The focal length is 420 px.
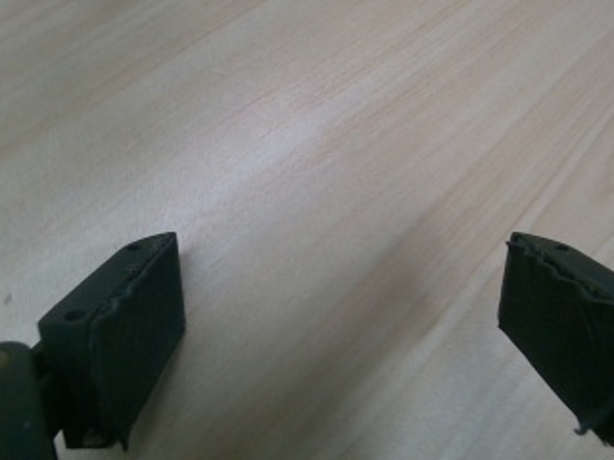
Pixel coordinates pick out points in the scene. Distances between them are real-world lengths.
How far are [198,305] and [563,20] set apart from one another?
164mm

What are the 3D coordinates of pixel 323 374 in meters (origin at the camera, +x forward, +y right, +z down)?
(0.104, 0.004, 0.036)

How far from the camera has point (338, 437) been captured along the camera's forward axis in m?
0.101

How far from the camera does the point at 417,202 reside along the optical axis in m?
0.122

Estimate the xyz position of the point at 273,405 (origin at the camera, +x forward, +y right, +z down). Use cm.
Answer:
(10.0, -0.8, 4.2)

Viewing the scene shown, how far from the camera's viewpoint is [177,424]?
0.095m

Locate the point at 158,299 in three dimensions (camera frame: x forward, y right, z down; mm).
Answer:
(79, -28, 13)

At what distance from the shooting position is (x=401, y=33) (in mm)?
137

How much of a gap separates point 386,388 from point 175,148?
8.4 centimetres

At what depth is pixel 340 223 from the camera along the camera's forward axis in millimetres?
116

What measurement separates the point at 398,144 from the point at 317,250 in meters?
0.042

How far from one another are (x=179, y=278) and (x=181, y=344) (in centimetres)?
1.6

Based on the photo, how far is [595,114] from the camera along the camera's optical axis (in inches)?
5.72

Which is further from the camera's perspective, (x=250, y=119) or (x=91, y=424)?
(x=250, y=119)

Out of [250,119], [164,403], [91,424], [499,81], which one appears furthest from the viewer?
[499,81]

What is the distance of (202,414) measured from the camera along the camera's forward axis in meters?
0.096

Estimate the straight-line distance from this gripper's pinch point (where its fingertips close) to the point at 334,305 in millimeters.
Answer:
13

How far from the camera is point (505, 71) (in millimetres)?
142

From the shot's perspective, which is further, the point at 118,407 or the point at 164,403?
the point at 164,403

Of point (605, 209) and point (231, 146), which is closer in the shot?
point (231, 146)

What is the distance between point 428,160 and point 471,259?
3.2 centimetres

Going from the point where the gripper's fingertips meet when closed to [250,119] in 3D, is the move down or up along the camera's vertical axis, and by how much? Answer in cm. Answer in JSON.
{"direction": "up", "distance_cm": 3.9}

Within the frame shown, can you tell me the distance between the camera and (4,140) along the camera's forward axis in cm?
10.2

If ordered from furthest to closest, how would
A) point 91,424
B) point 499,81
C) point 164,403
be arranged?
point 499,81
point 164,403
point 91,424

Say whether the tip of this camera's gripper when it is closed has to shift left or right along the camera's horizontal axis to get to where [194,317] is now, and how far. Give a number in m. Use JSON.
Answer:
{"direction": "left", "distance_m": 0.036}

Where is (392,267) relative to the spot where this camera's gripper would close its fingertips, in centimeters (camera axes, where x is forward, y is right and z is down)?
(0.2, 1.5, 0.3)
